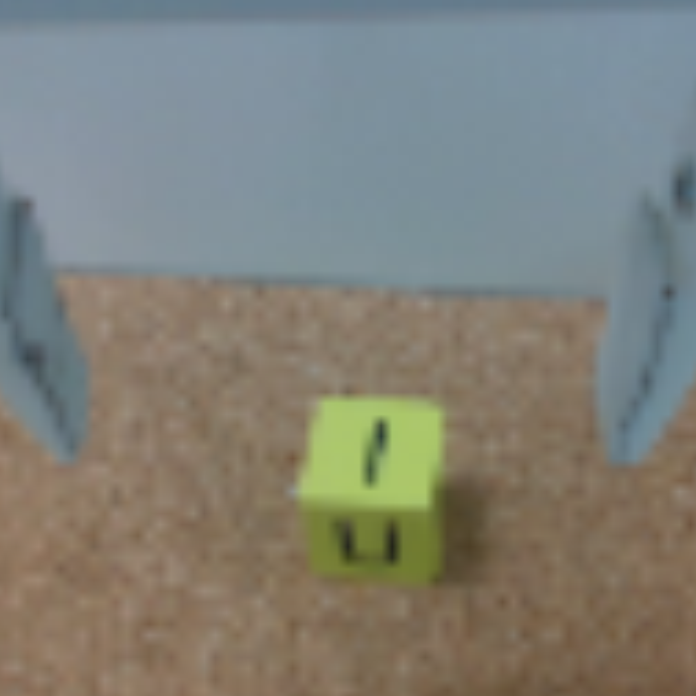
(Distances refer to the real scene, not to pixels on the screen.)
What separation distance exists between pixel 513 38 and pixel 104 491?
0.579 feet

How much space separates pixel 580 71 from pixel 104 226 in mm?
162

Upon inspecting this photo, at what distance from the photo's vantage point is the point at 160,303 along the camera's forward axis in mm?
386

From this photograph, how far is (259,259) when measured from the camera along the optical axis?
15.40 inches

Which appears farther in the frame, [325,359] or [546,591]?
[325,359]

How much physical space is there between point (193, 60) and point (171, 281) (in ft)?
0.247

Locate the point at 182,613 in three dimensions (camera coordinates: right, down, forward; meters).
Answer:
(-0.044, 0.070, 0.306)

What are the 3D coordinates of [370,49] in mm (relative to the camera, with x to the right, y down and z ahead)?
(7, -88, 347)

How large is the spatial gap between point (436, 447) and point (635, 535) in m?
0.064

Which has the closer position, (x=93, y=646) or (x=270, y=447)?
(x=93, y=646)

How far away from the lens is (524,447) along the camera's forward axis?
336 mm

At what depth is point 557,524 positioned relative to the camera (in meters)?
0.317

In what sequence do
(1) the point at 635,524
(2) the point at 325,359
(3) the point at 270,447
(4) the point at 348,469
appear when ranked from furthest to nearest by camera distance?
(2) the point at 325,359 → (3) the point at 270,447 → (1) the point at 635,524 → (4) the point at 348,469

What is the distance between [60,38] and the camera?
0.358 metres

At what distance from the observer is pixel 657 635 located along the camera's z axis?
0.959 ft

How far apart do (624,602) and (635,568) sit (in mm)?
11

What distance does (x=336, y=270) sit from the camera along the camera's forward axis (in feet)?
1.278

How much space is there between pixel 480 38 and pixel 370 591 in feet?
0.531

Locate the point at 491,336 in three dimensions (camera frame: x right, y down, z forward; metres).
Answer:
(0.045, -0.003, 0.367)

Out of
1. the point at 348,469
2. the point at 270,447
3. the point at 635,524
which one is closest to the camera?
the point at 348,469

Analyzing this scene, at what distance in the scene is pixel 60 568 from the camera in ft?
1.046

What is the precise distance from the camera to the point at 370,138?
1.195 feet
